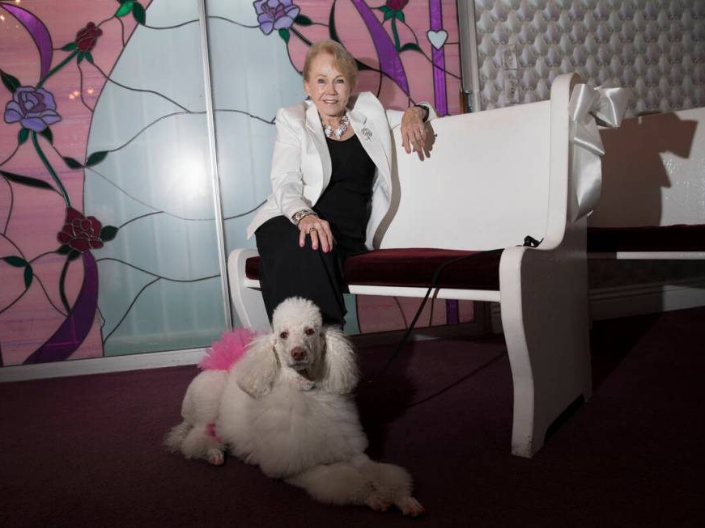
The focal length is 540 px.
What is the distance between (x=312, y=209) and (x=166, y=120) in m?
1.24

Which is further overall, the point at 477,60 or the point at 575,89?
the point at 477,60

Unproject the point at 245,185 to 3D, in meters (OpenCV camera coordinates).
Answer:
(-0.55, -0.40, 2.76)

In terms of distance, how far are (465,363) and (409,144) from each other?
1013 mm

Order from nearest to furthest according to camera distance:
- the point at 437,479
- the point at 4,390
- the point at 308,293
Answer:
the point at 437,479, the point at 308,293, the point at 4,390

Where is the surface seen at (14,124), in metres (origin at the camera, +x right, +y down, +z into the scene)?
(-1.61, -0.66, 2.54)

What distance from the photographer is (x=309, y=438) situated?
126 cm

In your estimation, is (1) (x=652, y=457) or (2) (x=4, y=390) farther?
(2) (x=4, y=390)

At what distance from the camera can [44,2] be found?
252 centimetres

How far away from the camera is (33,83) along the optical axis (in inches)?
100

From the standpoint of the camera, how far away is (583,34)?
10.2 ft

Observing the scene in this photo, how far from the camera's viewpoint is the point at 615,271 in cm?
322

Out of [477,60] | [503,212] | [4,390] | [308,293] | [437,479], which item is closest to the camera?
[437,479]

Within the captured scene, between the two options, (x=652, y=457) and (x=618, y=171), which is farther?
(x=618, y=171)

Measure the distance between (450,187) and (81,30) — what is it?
193 cm

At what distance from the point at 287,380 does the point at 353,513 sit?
33cm

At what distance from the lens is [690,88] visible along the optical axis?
132 inches

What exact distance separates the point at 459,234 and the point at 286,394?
1.04m

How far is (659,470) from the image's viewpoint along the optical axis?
1.31 meters

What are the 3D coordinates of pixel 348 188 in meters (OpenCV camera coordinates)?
(-0.02, -0.28, 1.99)

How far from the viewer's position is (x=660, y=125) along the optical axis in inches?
105

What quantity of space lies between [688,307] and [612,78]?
4.74 ft

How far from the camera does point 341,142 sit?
1983 millimetres
